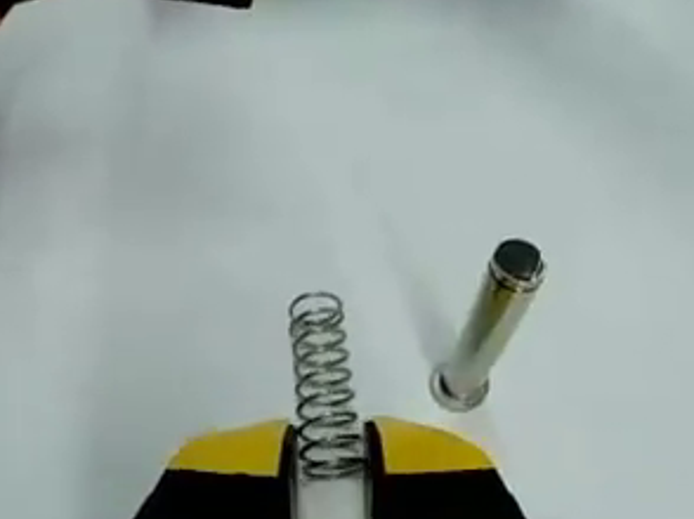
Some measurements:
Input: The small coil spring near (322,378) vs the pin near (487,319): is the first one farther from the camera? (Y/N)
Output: Y.
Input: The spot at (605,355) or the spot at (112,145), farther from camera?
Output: spot at (112,145)
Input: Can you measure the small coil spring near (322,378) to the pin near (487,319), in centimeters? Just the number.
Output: 5.2
